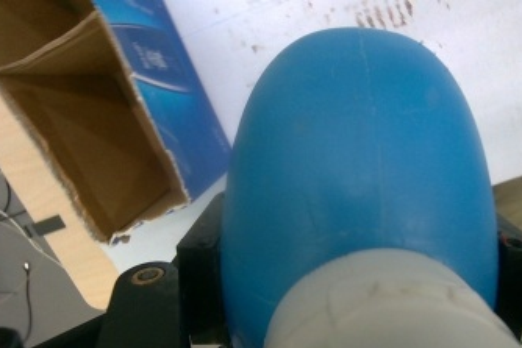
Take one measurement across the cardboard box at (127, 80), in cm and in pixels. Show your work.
True size ≈ 17.4 cm
Endpoints: (26, 130), (184, 53)
Size in the image = √((184 − 26)² + (130 − 53)²) = 176 px
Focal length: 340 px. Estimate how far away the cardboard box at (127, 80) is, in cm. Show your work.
Distance from the camera = focal length × true size / size in the image = 340 × 17.4 / 176 = 33.6 cm
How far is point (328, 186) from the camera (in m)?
0.07
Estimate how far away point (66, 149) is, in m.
0.29
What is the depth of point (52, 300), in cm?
128.6
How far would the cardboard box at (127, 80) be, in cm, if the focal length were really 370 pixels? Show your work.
Distance from the camera = focal length × true size / size in the image = 370 × 17.4 / 176 = 36.6 cm
